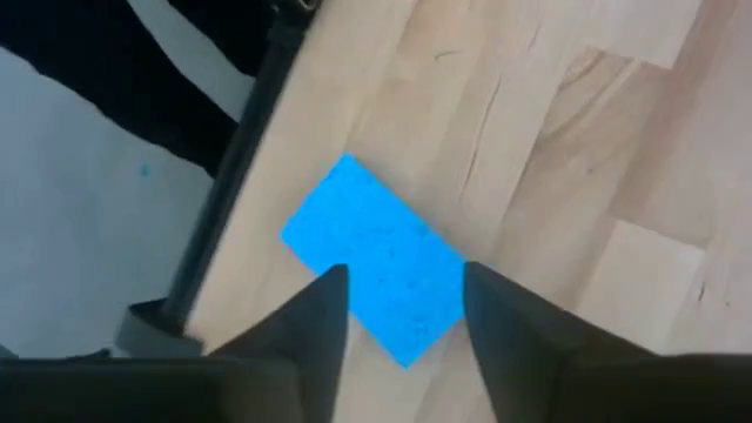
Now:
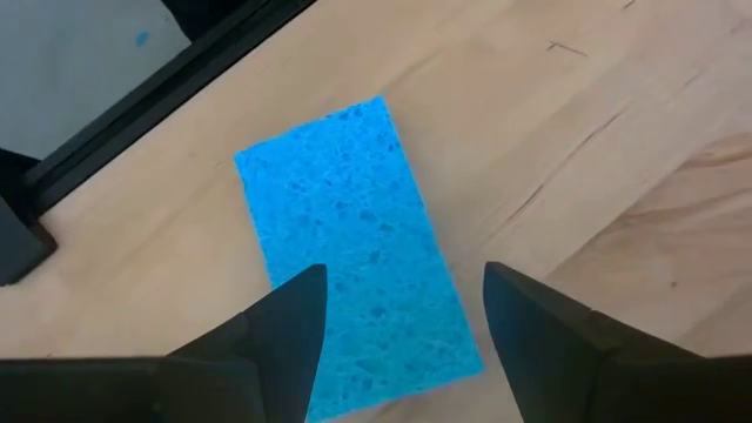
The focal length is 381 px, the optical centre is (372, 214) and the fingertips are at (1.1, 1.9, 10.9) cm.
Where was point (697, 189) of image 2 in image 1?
[575, 101]
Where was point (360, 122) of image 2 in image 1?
[341, 176]
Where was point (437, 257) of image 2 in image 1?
[432, 234]
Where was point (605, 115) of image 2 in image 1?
[491, 88]
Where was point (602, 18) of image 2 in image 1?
[459, 22]
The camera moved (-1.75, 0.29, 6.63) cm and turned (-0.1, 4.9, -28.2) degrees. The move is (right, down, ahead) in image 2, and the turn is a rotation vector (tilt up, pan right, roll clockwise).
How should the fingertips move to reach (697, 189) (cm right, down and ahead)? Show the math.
Same point in image 1: (575, 101)
Lens distortion: small
With the camera's turn undone = (575, 101) rotated by (0.1, -4.9, 28.2) degrees = (564, 202)
Disparity in x = 564 − 697 = -133 px
Pixels from centre = 564 − 372 = 192 px
Depth = (focal length × move right − pixels from centre × move ahead) / disparity = (381 × (-1.75) − 192 × 6.63) / (-133) = (-666.75 − 1272.96) / (-133) = -1939.71 / (-133) = 14.6 cm
Right of the camera ≈ 12.6 cm
Down from the camera ≈ -0.9 cm
Offset = (right, down, depth) − fingertips = (12.6, -0.9, 14.6) − (1.1, 1.9, 10.9) = (11.5, -2.8, 3.7) cm
Between the fingers? no
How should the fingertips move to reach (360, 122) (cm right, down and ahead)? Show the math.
Same point in image 1: (341, 176)
Lens distortion: small
With the camera's turn undone = (341, 176) rotated by (0.1, -4.9, 28.2) degrees = (331, 157)
Disparity in y = 157 − 122 = 35 px
Pixels from centre = 157 − 214 = -57 px
Depth = (focal length × move down − pixels from centre × move ahead) / disparity = (381 × 0.29 − (-57) × 6.63) / 35 = (110.49 − (-377.91)) / 35 = 488.4 / 35 = 14.0 cm
Right of the camera = (x − centre x) × depth / focal length = (360 − 372) × 14.0 / 381 = -0.4 cm
Down from the camera = (y − centre y) × depth / focal length = (122 − 214) × 14.0 / 381 = -3.4 cm
Offset = (right, down, depth) − fingertips = (-0.4, -3.4, 14.0) − (1.1, 1.9, 10.9) = (-1.5, -5.3, 3.1) cm
Between the fingers? no
